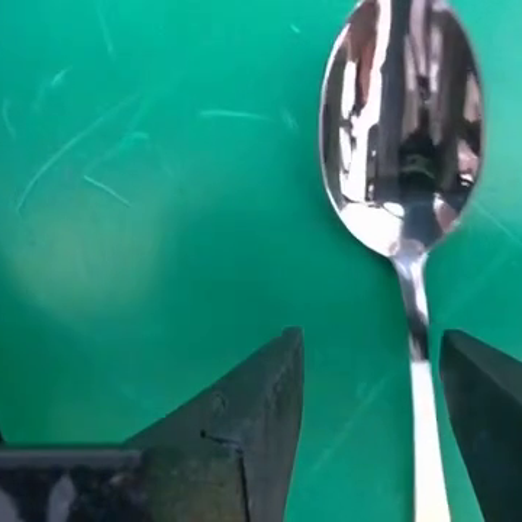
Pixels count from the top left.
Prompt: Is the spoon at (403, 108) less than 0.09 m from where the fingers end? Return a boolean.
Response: true

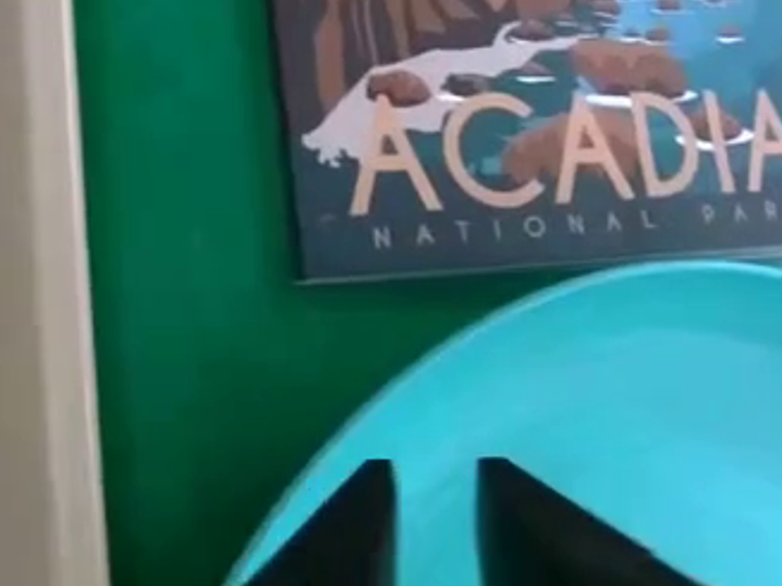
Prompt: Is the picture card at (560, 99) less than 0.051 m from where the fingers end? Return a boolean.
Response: false

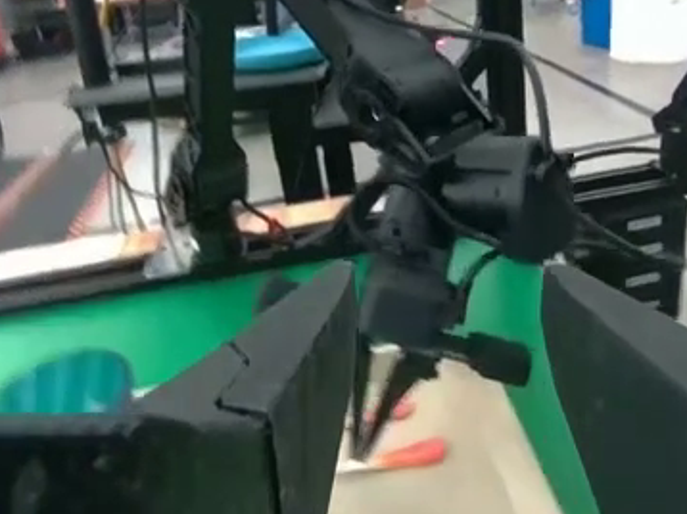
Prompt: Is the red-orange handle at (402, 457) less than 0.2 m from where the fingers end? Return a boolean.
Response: false

